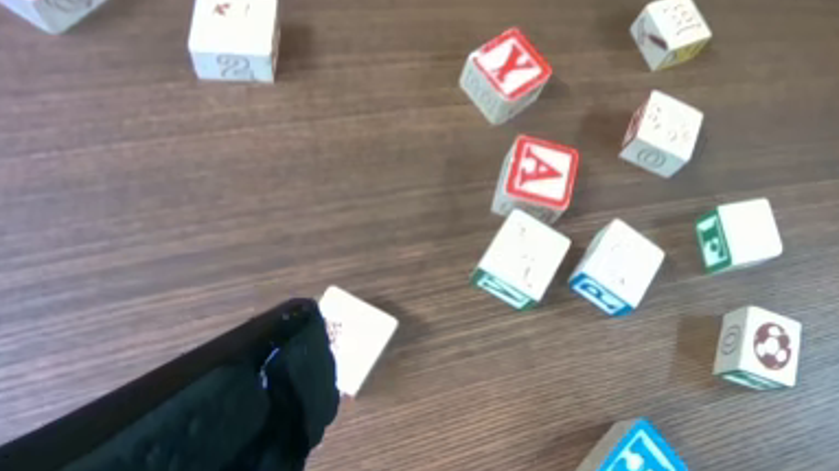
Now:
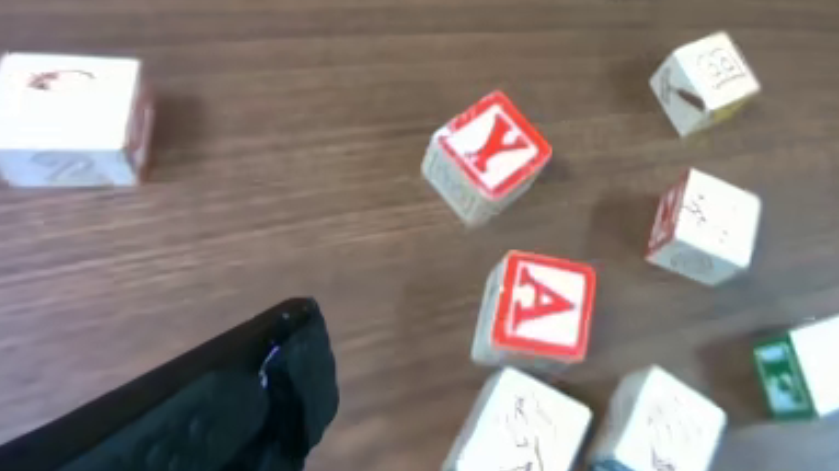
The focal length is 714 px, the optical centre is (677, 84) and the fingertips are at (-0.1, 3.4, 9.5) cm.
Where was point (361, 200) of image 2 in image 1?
[418, 101]
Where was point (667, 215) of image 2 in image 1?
[634, 123]
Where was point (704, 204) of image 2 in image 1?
[660, 115]
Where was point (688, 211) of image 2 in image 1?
[649, 119]
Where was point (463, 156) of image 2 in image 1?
[488, 71]
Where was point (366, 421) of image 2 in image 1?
[419, 244]
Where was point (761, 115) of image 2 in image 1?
[716, 58]
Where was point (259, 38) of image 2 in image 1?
out of view
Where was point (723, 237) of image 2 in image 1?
[673, 138]
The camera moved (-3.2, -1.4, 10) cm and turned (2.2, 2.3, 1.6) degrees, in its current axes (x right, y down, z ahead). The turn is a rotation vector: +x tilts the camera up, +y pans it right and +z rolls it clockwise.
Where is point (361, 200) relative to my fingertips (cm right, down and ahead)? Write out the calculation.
Match in image 1: (418, 101)
Lens distortion: small
Corrected for the turn = (418, 101) rotated by (-2.2, -2.3, -1.6) degrees = (386, 137)
Shift in y = 137 - 200 = -63 px
Pixels from centre = 137 - 84 = 53 px
Depth = (focal length · move down - pixels from centre · move ahead) / shift = (714 · (-1.4) - 53 · 10) / (-63) = (-999.6 - 530) / (-63) = -1529.6 / (-63) = 24.3 cm
Right of the camera = (x - centre x) · depth / focal length = (361 - 677) · 24.3 / 714 = -10.8 cm
Down from the camera = (y - centre y) · depth / focal length = (200 - 84) · 24.3 / 714 = 3.9 cm
Offset = (right, down, depth) - fingertips = (-10.8, 3.9, 24.3) - (-0.1, 3.4, 9.5) = (-10.7, 0.5, 14.8) cm
Between the fingers? no
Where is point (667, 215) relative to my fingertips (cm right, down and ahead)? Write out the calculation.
Match in image 1: (634, 123)
Lens distortion: small
Corrected for the turn = (634, 123) rotated by (-2.2, -2.3, -1.6) degrees = (606, 152)
Shift in y = 152 - 215 = -63 px
Pixels from centre = 152 - 84 = 68 px
Depth = (focal length · move down - pixels from centre · move ahead) / shift = (714 · (-1.4) - 68 · 10) / (-63) = (-999.6 - 680) / (-63) = -1679.6 / (-63) = 26.7 cm
Right of the camera = (x - centre x) · depth / focal length = (667 - 677) · 26.7 / 714 = -0.4 cm
Down from the camera = (y - centre y) · depth / focal length = (215 - 84) · 26.7 / 714 = 4.9 cm
Offset = (right, down, depth) - fingertips = (-0.4, 4.9, 26.7) - (-0.1, 3.4, 9.5) = (-0.3, 1.5, 17.2) cm
Between the fingers? no
